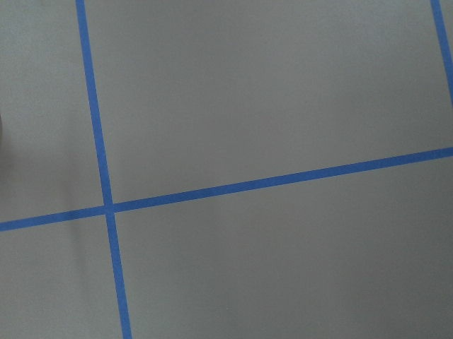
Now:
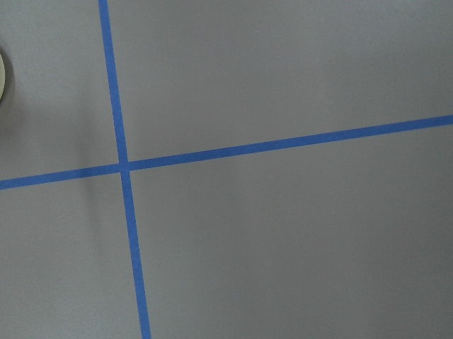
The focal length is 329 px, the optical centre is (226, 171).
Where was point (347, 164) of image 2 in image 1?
[326, 202]
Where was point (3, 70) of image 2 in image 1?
out of view
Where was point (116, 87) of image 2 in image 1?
[100, 131]
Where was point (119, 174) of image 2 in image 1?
[104, 216]
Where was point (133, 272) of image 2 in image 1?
[119, 312]
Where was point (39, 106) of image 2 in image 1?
[26, 151]
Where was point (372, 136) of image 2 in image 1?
[349, 174]
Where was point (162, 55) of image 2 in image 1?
[144, 99]
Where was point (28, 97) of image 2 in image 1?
[15, 142]
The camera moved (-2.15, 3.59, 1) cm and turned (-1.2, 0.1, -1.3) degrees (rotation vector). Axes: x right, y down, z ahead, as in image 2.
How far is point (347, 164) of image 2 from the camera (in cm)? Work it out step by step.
Match in image 1: (326, 202)
Lens distortion: small
Corrected for the turn = (326, 202) rotated by (1.2, -0.1, 1.3) degrees = (325, 197)
Parallax in y = 197 - 164 = 33 px
Pixels from centre = 197 - 171 = 26 px
Depth = (focal length * move down - pixels from centre * move ahead) / parallax = (329 * 3.59 - 26 * 1) / 33 = (1181.11 - 26) / 33 = 1155.11 / 33 = 35.0 cm
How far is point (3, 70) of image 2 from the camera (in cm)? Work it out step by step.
Match in image 1: out of view, so can't triangulate
Estimated depth: about 35.5 cm
